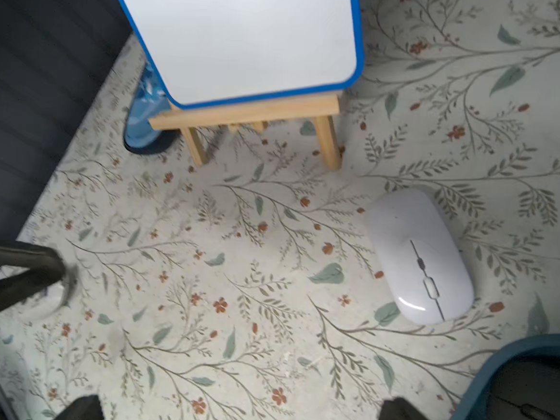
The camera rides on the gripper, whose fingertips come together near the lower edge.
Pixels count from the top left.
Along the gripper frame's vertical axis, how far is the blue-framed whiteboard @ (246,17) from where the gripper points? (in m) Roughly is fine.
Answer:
0.11 up
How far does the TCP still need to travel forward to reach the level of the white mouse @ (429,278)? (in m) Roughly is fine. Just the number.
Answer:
0.16
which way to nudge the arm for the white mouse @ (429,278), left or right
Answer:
right
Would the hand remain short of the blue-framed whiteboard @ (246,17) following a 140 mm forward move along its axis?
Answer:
Yep.
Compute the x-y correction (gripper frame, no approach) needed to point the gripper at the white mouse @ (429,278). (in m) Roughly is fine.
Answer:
0.15 right, 0.06 down
